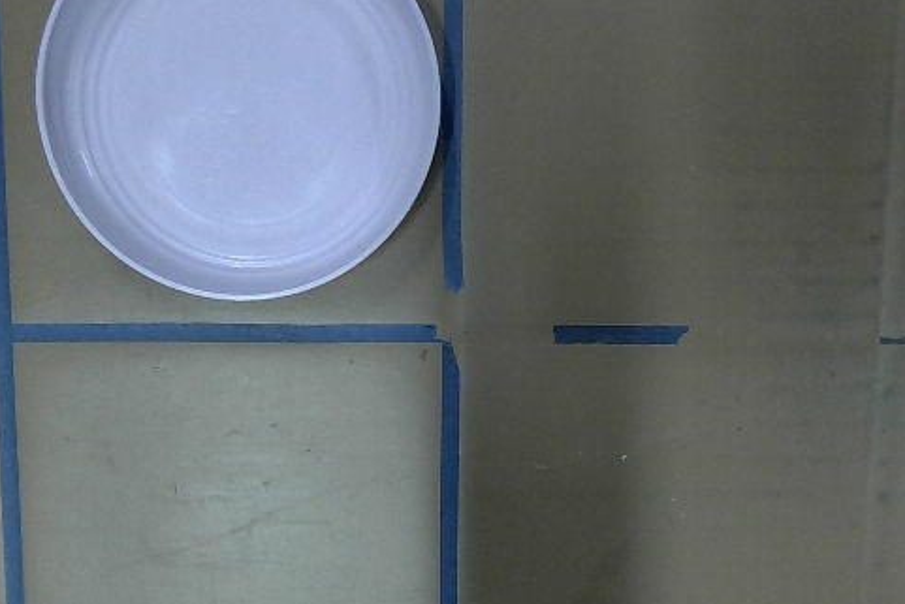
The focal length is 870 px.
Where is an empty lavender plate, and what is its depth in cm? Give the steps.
Position in the image: (239, 93)
Edges: (36, 97), (439, 97)
Size in pixels = 439 - 36 = 403 px
Physical size: about 20.1 cm
Depth = focal length * physical size / size in pixels = 870 * 20.1 / 403 = 43.4 cm
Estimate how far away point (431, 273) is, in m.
0.472
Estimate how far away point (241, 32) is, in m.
0.451
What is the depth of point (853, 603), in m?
0.500
